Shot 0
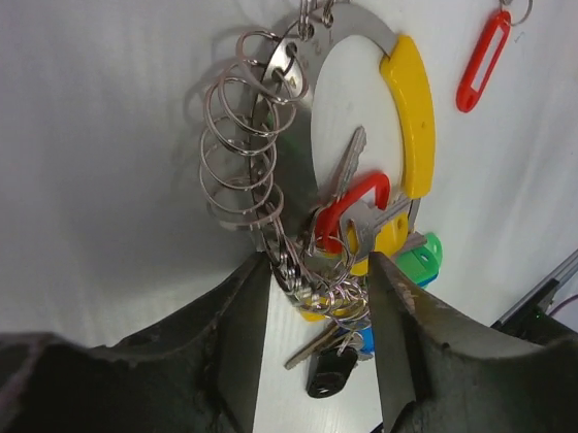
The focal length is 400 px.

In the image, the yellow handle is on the right.
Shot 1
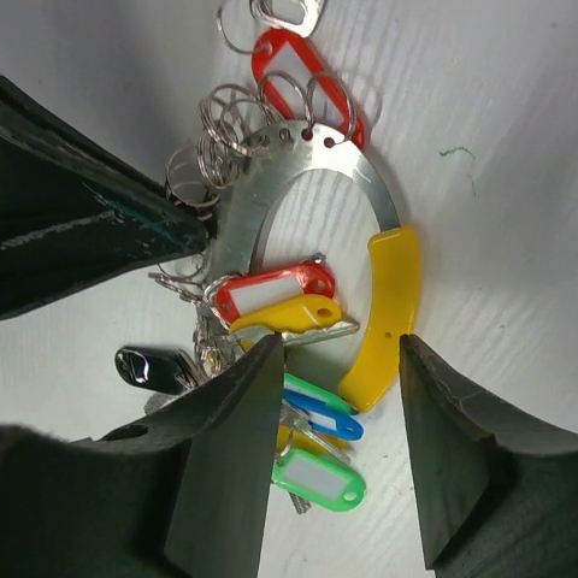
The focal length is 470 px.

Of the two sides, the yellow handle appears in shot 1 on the right.
